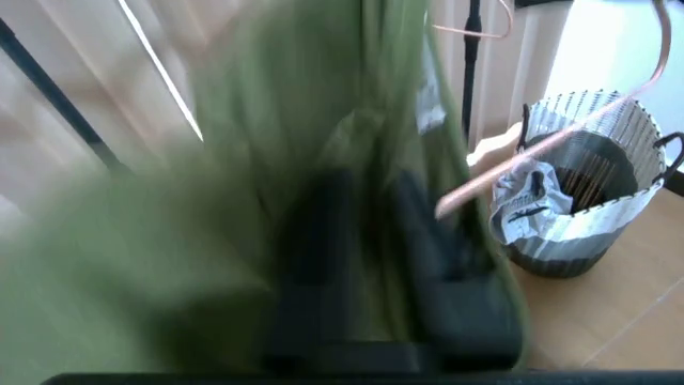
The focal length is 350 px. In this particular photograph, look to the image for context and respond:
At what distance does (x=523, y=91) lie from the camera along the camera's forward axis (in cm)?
137.3

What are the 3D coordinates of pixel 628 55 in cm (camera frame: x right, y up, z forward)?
(100.0, 47.2, 116.6)

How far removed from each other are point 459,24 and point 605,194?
2.429ft

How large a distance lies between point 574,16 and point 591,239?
89.4 centimetres

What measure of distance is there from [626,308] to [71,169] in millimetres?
1540

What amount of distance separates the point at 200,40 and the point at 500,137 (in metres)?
1.265

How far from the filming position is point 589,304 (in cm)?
104.8

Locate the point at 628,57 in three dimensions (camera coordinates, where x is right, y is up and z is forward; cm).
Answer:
(100.1, 46.6, 116.7)

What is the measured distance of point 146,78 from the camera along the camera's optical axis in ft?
2.314

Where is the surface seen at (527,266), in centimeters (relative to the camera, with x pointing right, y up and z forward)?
(60.5, -23.6, 109.0)

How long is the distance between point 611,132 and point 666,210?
1.366 ft

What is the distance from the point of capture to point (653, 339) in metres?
0.971

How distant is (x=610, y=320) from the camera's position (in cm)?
101.9

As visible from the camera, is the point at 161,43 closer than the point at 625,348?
Yes

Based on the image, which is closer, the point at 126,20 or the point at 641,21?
the point at 126,20

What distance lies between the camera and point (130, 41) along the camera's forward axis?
65.1 cm

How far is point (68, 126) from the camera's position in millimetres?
675

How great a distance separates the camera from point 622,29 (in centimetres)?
114.9

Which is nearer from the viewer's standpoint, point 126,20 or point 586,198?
point 126,20

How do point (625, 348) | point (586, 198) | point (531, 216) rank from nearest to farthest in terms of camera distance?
point (531, 216), point (625, 348), point (586, 198)

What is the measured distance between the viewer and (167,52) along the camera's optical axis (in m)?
0.695

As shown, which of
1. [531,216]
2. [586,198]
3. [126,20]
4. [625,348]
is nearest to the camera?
[126,20]

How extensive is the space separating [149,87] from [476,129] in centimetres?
114.8
